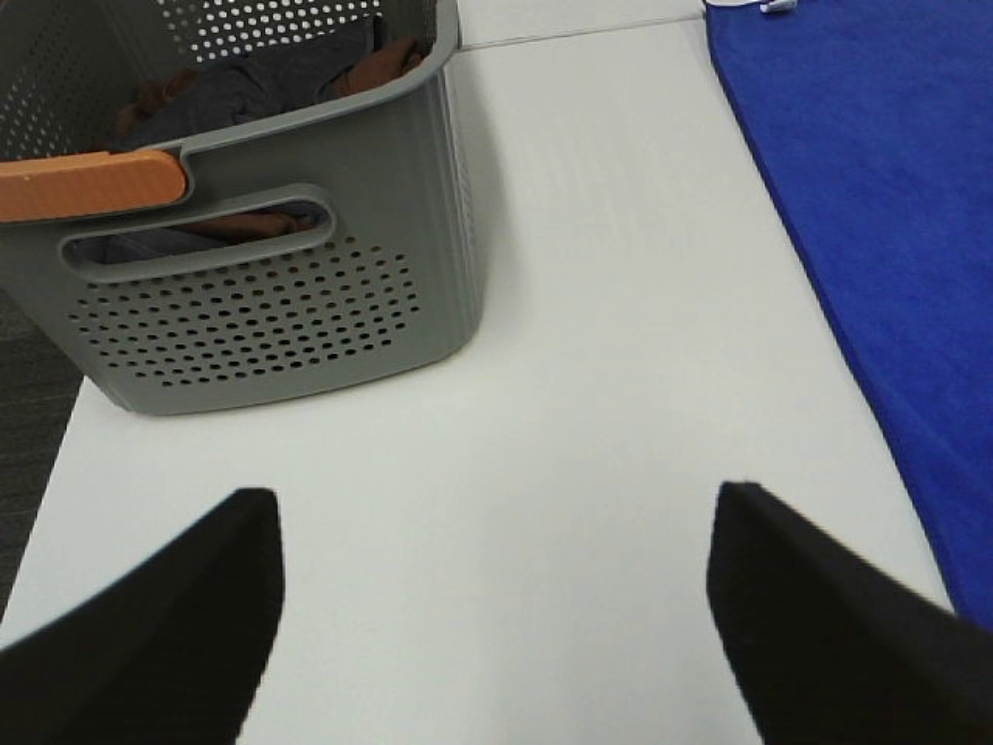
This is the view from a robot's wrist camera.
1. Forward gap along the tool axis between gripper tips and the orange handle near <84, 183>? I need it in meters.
About 0.209 meters
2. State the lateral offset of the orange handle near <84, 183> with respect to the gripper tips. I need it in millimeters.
159 millimeters left
